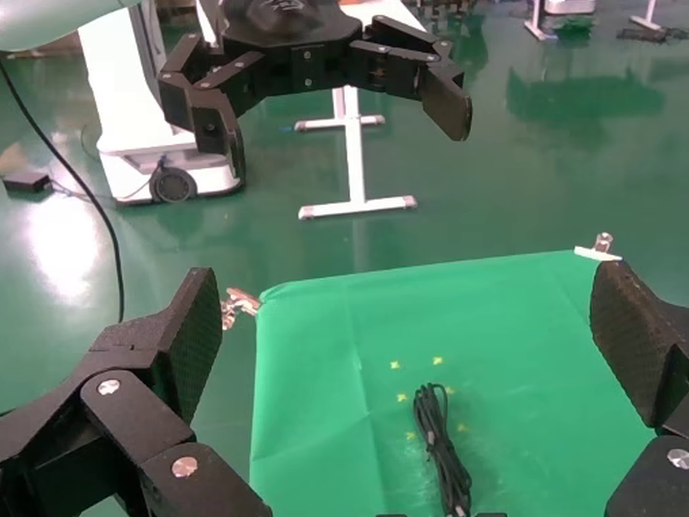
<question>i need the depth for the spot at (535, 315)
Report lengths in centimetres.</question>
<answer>89.0</answer>
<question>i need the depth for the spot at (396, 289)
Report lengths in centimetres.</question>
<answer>95.7</answer>
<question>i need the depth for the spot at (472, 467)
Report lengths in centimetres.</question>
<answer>67.2</answer>
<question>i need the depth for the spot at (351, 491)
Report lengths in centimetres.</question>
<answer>65.5</answer>
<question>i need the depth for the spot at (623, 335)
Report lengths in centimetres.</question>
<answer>12.9</answer>
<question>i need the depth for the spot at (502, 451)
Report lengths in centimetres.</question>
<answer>68.9</answer>
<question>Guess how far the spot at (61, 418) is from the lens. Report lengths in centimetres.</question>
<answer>9.8</answer>
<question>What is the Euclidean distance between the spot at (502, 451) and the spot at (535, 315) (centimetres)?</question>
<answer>26.6</answer>
